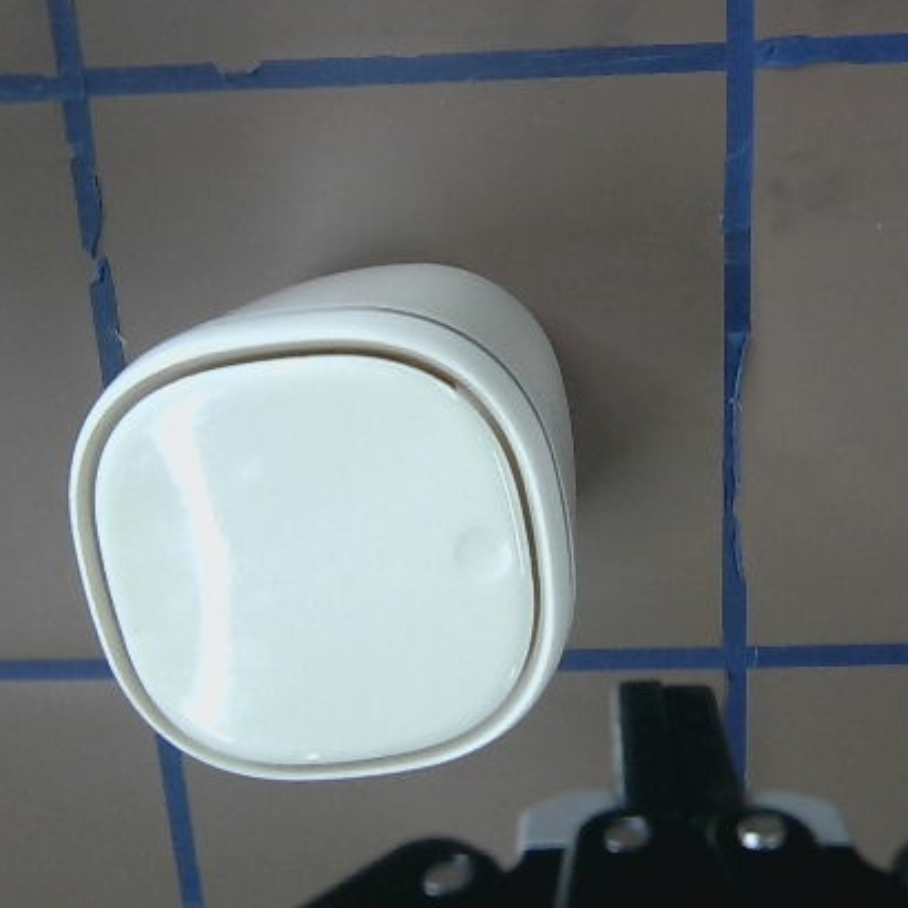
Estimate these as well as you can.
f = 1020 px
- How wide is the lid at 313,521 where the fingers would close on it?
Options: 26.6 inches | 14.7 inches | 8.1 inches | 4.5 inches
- 4.5 inches
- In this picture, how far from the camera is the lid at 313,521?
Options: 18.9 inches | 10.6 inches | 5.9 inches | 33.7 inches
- 10.6 inches
